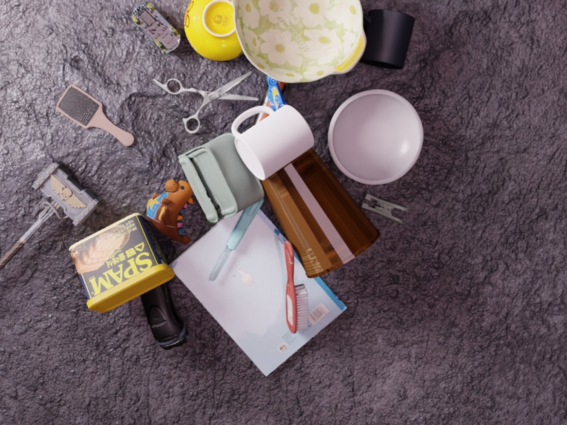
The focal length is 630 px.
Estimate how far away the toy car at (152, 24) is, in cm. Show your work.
Edges: (136, 6), (176, 48)
Physical size across the line of sight: about 9.2 cm
Size in the image = sqrt((176 - 136)^2 + (48 - 6)^2) = 58 px
Depth = focal length * physical size / size in the image = 630 * 9.2 / 58 = 99.9 cm
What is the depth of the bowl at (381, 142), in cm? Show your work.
Edges: (327, 137), (423, 137)
Physical size across the line of sight: about 15.3 cm
Size in the image = 423 - 327 = 96 px
Depth = focal length * physical size / size in the image = 630 * 15.3 / 96 = 100.4 cm
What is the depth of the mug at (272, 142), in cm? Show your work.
Edges: (240, 157), (302, 116)
Physical size across the line of sight: about 11.1 cm
Size in the image = sqrt((302 - 240)^2 + (157 - 116)^2) = 74 px
Depth = focal length * physical size / size in the image = 630 * 11.1 / 74 = 94.5 cm
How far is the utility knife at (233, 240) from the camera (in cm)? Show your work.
Edges: (260, 199), (211, 280)
Physical size across the line of sight: about 15.4 cm
Size in the image = sqrt((260 - 211)^2 + (280 - 199)^2) = 95 px
Depth = focal length * physical size / size in the image = 630 * 15.4 / 95 = 102.1 cm
